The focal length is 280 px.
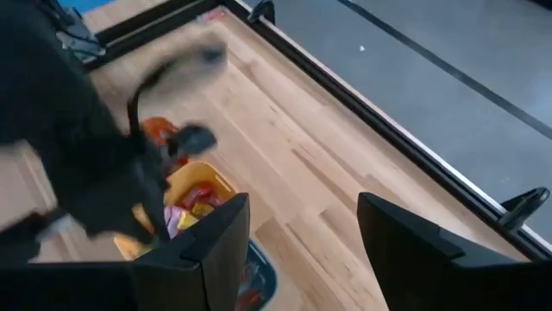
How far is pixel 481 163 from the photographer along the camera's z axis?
1.512 meters

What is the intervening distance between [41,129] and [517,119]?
85.08 inches

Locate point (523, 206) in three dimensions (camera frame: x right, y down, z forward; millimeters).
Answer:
(357, 73, 408)

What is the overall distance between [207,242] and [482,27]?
2.679 metres

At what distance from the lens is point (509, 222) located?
403 mm

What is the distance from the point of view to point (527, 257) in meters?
0.405

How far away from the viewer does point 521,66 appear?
1.862 meters

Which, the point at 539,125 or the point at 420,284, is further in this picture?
the point at 539,125

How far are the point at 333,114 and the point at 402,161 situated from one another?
5.79 inches

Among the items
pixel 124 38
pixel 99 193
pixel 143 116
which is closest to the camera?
pixel 99 193

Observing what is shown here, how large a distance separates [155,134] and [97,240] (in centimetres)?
18.1

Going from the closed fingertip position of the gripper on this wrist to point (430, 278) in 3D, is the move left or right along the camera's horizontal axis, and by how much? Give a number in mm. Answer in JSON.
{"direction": "right", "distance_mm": 24}

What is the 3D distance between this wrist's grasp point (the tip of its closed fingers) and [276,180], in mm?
351

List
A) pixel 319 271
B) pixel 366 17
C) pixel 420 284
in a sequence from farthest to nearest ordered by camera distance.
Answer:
pixel 366 17, pixel 319 271, pixel 420 284

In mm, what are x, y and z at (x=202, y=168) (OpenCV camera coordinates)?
(-116, 18, 413)

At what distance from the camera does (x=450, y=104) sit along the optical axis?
1.715 m

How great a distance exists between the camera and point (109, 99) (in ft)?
1.764

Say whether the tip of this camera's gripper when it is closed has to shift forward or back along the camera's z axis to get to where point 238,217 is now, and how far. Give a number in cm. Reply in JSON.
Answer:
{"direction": "back", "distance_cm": 2.4}

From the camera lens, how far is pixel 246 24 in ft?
2.092

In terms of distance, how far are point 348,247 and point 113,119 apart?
0.343m

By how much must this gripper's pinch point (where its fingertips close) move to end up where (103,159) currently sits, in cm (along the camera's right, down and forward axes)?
(-13.9, -1.6, 9.2)

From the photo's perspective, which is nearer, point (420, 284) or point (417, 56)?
point (420, 284)

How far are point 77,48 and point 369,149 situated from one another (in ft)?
2.006

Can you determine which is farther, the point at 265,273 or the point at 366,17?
the point at 366,17

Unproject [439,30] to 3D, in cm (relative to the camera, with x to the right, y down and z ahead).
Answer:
(116.6, -92.5, 204.3)

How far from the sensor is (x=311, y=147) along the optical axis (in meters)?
0.489

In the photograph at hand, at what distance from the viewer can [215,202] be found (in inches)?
16.56
